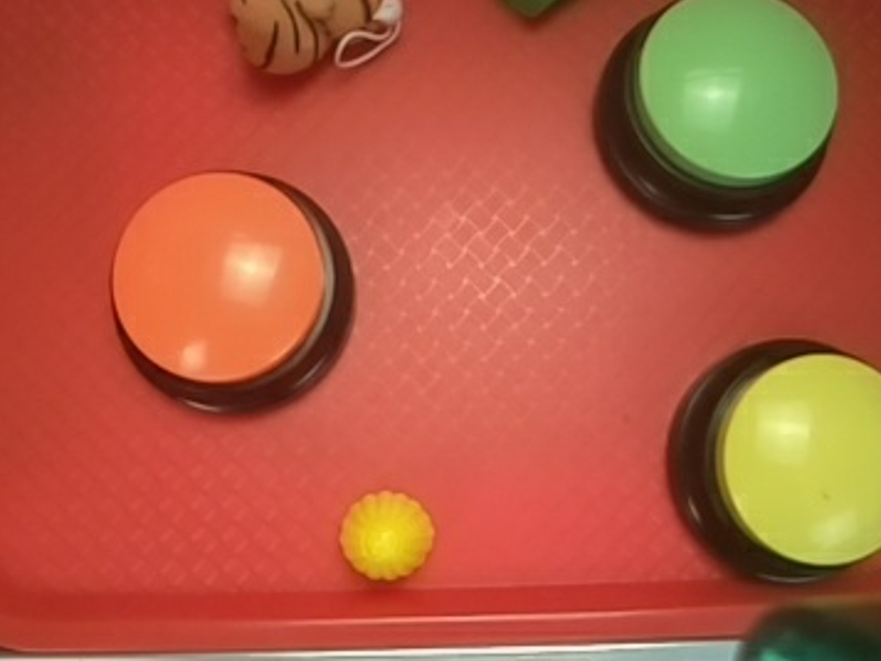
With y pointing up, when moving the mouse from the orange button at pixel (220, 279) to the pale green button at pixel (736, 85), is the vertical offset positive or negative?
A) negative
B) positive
B

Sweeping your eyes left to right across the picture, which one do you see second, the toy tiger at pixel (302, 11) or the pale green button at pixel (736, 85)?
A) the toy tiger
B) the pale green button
B

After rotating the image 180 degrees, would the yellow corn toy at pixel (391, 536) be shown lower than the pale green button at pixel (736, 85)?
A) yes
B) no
B

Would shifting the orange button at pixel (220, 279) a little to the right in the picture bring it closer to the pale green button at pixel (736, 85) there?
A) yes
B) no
A

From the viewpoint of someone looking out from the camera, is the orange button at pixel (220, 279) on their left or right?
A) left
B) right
A

